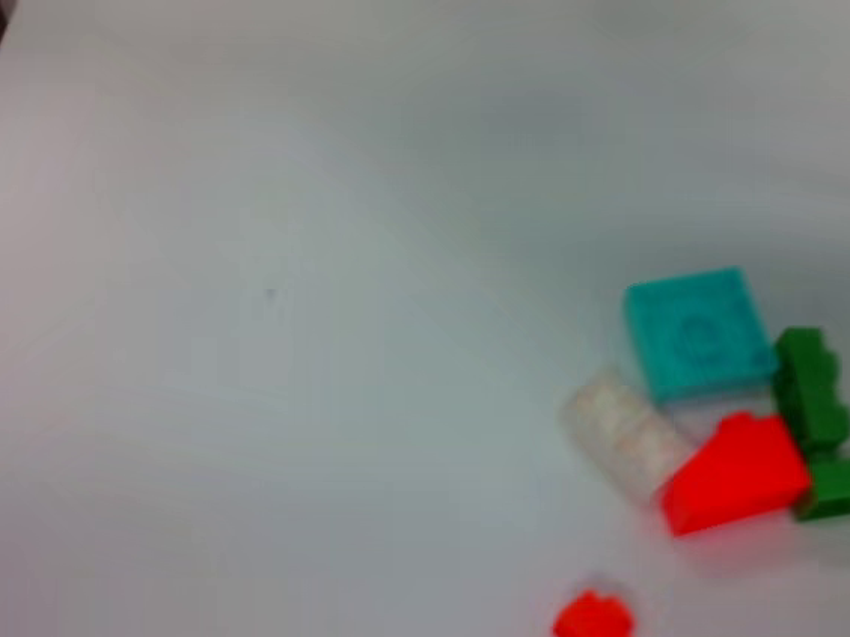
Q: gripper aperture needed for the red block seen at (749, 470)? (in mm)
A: 22 millimetres.
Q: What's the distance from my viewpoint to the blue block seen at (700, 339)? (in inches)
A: 9.3 inches.
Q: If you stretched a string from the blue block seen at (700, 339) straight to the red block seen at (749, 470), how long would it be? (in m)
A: 0.038 metres.
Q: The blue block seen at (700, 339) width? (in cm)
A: 3.4 centimetres.
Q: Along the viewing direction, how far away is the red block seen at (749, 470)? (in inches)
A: 8.6 inches.
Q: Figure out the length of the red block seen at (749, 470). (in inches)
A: 1.3 inches.
